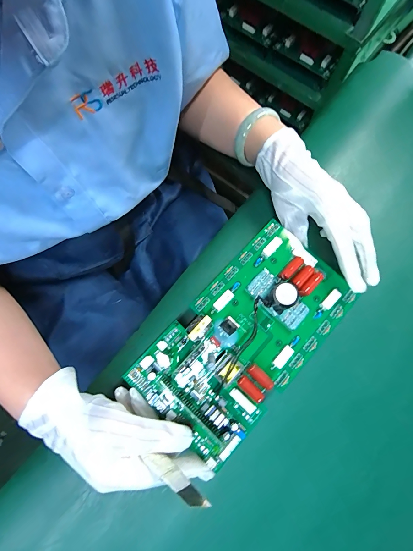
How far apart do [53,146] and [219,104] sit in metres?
0.213

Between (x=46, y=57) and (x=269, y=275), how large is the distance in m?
0.247

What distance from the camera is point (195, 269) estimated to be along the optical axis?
1.147 feet

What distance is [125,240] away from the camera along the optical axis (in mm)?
406

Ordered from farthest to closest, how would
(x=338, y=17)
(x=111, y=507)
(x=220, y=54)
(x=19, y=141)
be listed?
(x=338, y=17), (x=220, y=54), (x=111, y=507), (x=19, y=141)

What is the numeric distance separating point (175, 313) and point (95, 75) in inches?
9.22

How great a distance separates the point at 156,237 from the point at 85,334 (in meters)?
0.170

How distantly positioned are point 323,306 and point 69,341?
32.8cm

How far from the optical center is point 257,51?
0.563 m

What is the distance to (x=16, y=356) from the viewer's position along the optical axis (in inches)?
11.07

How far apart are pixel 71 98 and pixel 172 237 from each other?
21.3cm

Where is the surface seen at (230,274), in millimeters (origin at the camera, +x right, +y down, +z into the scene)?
(26, -1, 308)

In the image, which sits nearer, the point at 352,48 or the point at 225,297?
the point at 225,297

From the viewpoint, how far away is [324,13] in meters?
0.443

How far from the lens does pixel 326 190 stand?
30.5 centimetres

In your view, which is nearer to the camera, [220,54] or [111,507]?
[111,507]

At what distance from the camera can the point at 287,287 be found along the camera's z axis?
27.5cm

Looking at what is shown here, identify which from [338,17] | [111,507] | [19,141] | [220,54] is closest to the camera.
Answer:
[19,141]

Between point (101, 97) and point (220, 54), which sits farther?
point (220, 54)

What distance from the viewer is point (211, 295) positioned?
0.993ft

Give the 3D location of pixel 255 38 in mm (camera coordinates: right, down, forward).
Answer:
(95, -456, 556)

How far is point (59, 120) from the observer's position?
9.58 inches

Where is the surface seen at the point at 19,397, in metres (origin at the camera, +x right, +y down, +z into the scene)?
(-0.168, 0.109, 0.258)
